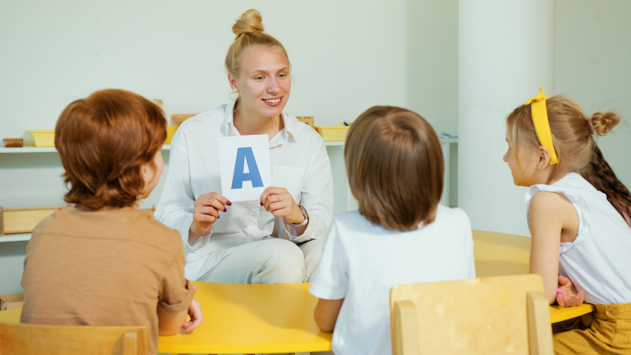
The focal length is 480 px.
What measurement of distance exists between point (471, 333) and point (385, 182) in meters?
0.35

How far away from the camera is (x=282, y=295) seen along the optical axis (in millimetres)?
1302

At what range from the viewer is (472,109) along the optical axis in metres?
2.91

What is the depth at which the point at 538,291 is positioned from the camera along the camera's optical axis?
3.33ft

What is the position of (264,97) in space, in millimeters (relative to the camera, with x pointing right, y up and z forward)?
(-203, 319, 1904)

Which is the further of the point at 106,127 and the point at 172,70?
the point at 172,70

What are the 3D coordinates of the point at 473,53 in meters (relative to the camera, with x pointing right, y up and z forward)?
(0.95, 0.75, 2.89)

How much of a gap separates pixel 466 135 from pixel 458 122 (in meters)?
0.32

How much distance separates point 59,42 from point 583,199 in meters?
3.10

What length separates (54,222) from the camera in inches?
38.4

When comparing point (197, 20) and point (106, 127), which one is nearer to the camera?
point (106, 127)

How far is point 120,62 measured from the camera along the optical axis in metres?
3.19

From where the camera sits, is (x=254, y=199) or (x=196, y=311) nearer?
(x=196, y=311)

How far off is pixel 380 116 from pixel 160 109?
1.66ft

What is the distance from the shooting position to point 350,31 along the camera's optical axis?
146 inches

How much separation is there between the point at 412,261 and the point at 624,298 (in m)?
0.71

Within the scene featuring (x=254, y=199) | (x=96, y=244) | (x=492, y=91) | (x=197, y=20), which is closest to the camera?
(x=96, y=244)

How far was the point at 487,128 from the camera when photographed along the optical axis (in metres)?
2.83

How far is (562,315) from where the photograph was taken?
119cm

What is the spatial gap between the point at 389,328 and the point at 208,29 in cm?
289

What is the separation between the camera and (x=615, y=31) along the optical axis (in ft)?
12.3

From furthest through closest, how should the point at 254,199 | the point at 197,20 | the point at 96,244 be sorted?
the point at 197,20 > the point at 254,199 > the point at 96,244

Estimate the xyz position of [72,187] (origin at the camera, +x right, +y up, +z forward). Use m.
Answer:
(-0.53, -0.02, 1.03)
